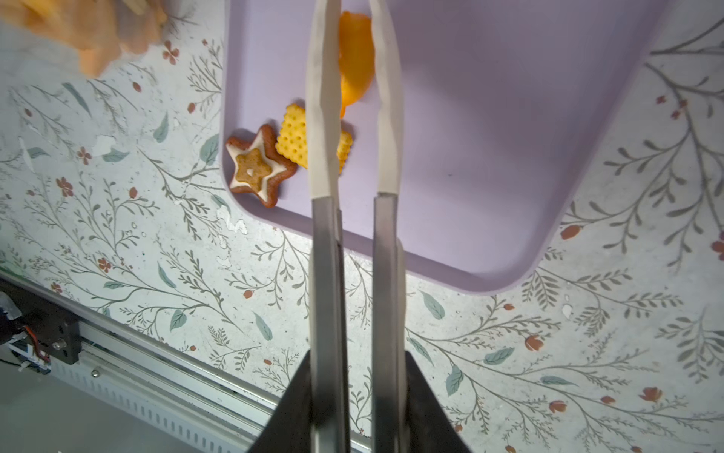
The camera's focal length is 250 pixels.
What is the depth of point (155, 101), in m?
0.197
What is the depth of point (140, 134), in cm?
20.9
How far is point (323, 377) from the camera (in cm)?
6.9
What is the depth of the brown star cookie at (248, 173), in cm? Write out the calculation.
Actual size ≈ 4.3 cm
Opposite edges: (229, 186), (278, 154)
Apparent size = √((278 − 229)² + (186 − 154)²) = 59 px
Distance from the camera = focal length × actual size / apparent size = 250 × 4.3 / 59 = 18.2 cm
